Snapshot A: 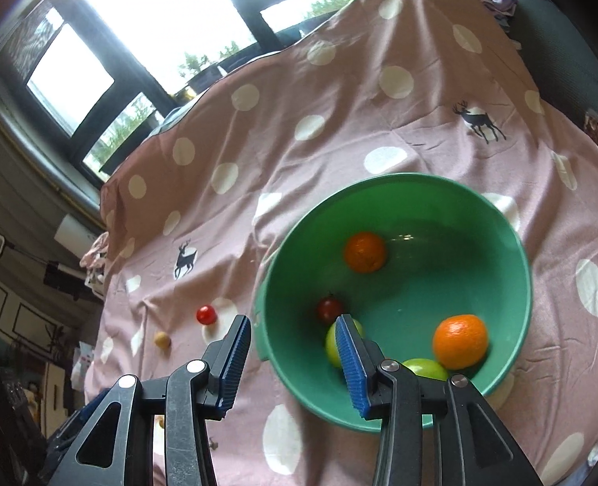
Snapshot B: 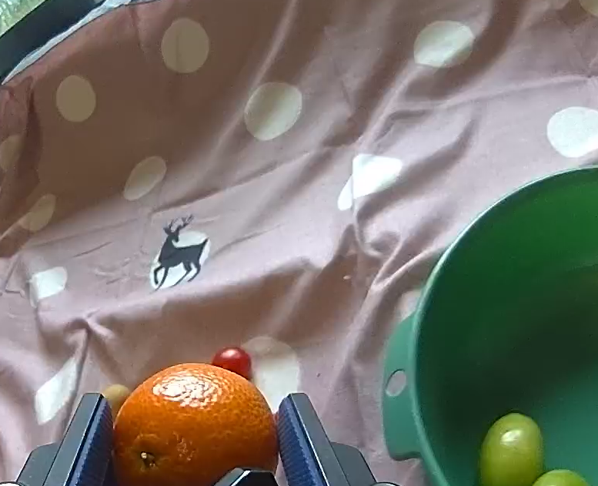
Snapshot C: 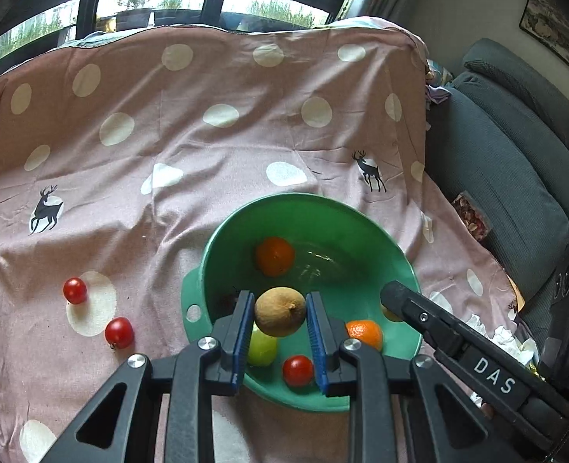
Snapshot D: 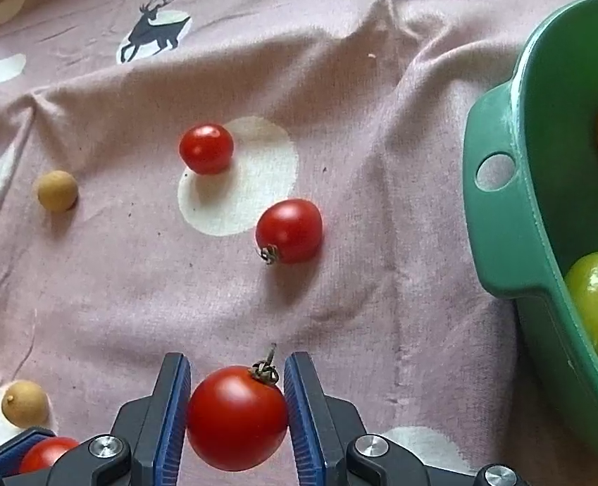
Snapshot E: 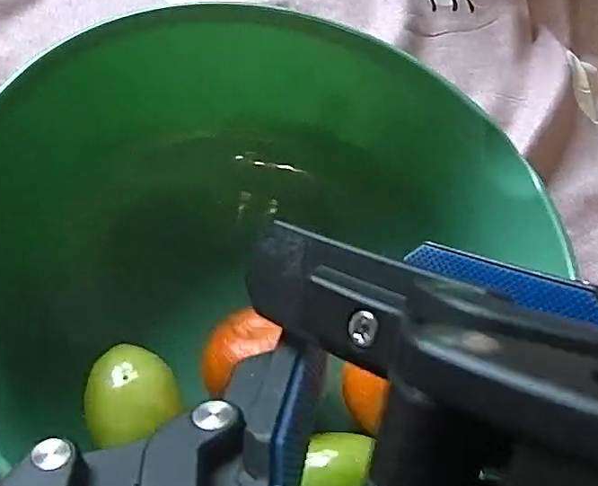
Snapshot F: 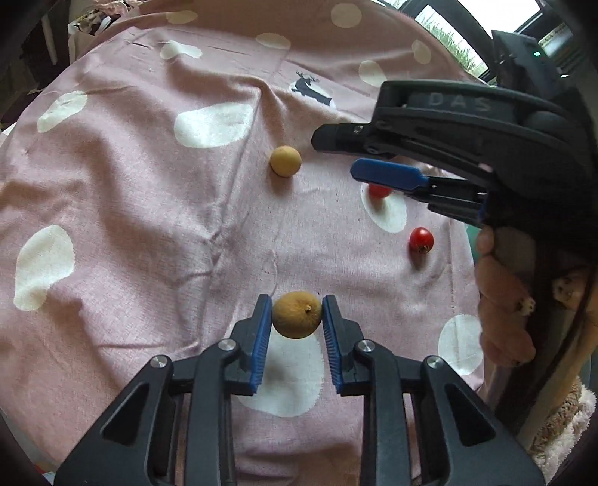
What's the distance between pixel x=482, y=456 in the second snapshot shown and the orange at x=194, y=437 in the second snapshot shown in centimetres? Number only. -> 17.0
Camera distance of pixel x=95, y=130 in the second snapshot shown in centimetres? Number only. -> 62.2
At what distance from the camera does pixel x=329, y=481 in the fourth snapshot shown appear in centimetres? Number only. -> 7.3
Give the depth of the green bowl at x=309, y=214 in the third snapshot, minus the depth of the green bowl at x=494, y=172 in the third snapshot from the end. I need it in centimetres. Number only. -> 14.9
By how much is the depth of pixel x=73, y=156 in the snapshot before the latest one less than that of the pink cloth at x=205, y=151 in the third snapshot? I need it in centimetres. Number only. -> 16.3
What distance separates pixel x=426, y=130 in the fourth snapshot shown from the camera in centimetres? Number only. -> 18.1
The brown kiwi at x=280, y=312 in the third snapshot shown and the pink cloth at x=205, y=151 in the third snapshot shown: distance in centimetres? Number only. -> 33.3
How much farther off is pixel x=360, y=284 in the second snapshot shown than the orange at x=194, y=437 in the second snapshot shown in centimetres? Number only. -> 21.8
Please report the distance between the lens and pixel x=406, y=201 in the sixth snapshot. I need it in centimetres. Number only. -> 25.4
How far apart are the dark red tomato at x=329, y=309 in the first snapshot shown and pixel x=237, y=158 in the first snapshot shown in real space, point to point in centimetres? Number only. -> 38.5
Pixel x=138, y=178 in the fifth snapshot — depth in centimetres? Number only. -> 22.7
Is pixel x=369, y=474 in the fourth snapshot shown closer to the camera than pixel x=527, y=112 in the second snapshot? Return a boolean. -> True
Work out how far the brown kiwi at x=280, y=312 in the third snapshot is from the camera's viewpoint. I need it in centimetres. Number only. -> 10.5
